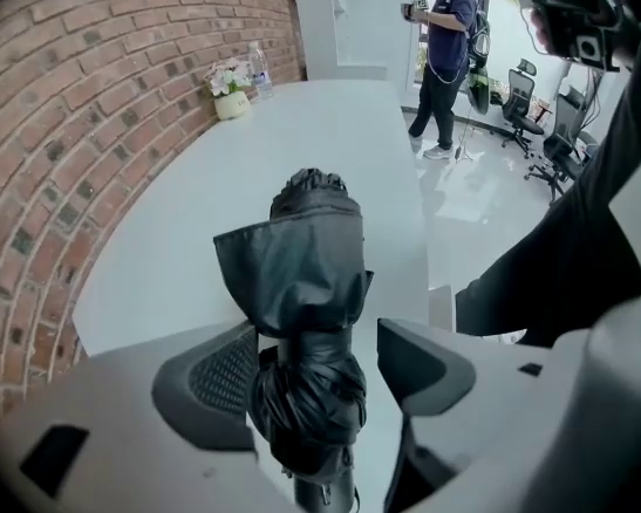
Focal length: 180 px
What is the distance between the camera and the point at column 383, row 132?
A) 12 in
B) 8 in
C) 18 in
D) 27 in

A

Can you tell how far the point at column 338, row 136 is from the camera?
A) 12 in
B) 20 in

A

Can you tell how far the umbrella at column 305, row 292 is from the camera?
A) 3 in
B) 2 in

A

Q: distance between the point at column 338, row 136 and the umbrella at column 305, row 292?
A) 5 in
B) 14 in
C) 8 in
D) 3 in

B

Estimate the distance that separates the point at column 416, row 213 and the point at column 383, row 132.
A) 37 in
B) 9 in
C) 23 in
D) 15 in

B

the point at column 244, row 238 or the point at column 474, row 236 nearer to camera
A) the point at column 474, row 236
B) the point at column 244, row 238

B

In this picture, how far from the camera is the point at column 274, row 320?
A) 3 in
B) 2 in

A

Is the distance from the camera to the point at column 416, row 213 smaller than the distance from the camera to the point at column 379, row 142?
A) Yes
B) No

A

